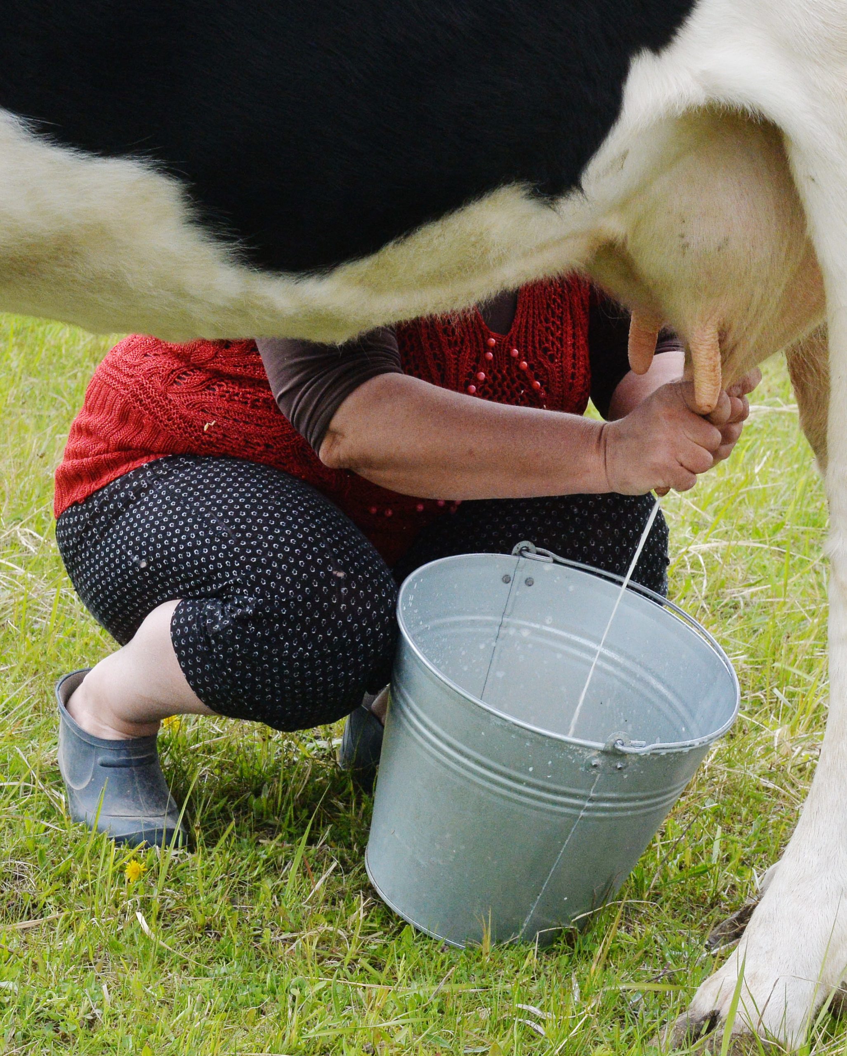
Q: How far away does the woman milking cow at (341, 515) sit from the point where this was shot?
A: 170 cm
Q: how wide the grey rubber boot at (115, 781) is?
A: 10 cm
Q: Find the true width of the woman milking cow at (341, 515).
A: 40 cm
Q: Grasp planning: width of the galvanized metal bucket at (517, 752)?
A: 34 cm
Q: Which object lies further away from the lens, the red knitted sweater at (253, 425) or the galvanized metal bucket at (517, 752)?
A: the red knitted sweater
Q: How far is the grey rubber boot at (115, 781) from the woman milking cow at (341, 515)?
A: 31 cm
